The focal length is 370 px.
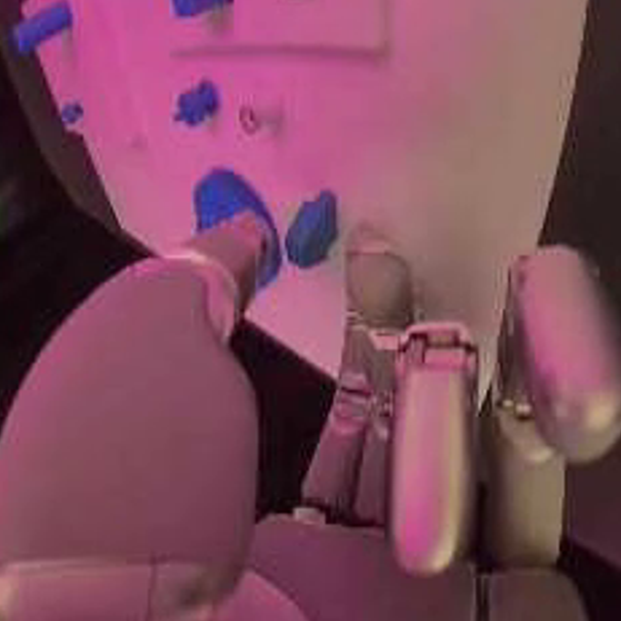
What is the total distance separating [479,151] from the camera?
3.92 inches

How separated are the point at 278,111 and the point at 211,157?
0.063m

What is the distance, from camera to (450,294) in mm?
139

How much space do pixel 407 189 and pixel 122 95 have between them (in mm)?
188

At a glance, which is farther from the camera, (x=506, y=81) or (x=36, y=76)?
(x=36, y=76)

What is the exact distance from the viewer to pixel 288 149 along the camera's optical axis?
14.9 centimetres

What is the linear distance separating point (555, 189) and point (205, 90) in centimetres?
14.4

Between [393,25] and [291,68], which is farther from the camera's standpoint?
[291,68]

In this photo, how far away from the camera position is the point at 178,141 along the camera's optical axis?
0.645 feet

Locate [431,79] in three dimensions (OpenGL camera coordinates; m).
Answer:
(0.036, 0.054, -0.095)

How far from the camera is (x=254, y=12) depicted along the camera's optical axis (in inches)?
4.31

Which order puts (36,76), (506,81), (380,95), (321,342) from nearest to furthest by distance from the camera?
(506,81)
(380,95)
(321,342)
(36,76)

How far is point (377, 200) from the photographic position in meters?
0.136

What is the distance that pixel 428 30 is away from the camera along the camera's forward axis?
0.087m

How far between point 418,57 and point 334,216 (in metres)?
0.068

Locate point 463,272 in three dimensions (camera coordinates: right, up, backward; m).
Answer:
(0.057, 0.011, -0.129)

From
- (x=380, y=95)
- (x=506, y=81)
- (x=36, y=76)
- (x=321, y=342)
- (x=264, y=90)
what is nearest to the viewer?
(x=506, y=81)

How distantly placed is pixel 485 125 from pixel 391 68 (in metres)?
0.031

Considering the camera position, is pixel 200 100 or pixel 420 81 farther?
pixel 200 100

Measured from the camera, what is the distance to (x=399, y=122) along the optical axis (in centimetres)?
11.1

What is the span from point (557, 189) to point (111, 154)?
31.3cm

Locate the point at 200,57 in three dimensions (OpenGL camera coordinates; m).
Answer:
(-0.049, 0.093, -0.146)

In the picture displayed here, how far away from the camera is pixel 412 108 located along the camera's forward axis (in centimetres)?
10.5
